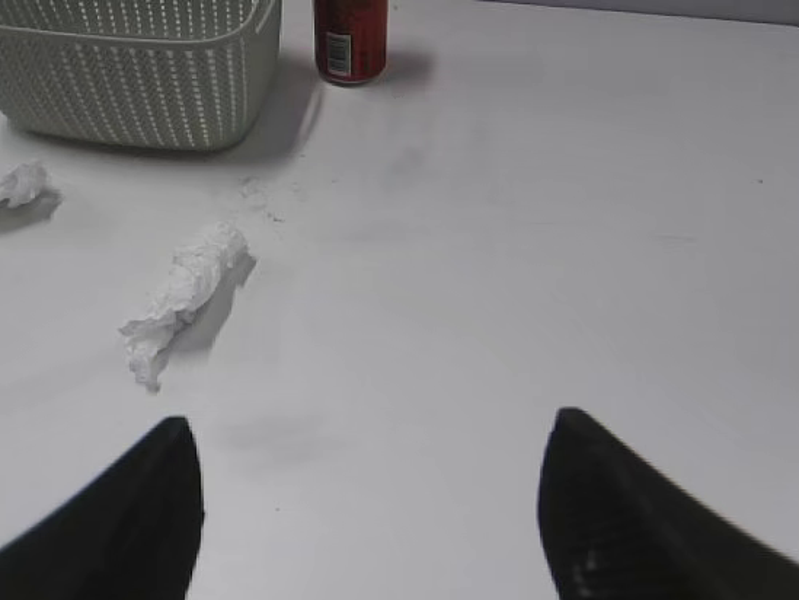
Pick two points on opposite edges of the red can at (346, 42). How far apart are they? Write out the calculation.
Real size ~ 5.3 cm
Endpoints: (315, 42), (386, 42)
Size in the image = 386 - 315 = 71 px
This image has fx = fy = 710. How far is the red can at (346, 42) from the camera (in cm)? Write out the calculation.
Depth = focal length * real size / size in the image = 710 * 5.3 / 71 = 53.0 cm
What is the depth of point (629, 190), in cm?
47.3
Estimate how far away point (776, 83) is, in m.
0.56
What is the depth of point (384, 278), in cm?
42.2
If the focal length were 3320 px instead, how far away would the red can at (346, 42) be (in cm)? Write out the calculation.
Depth = focal length * real size / size in the image = 3320 * 5.3 / 71 = 247.8 cm
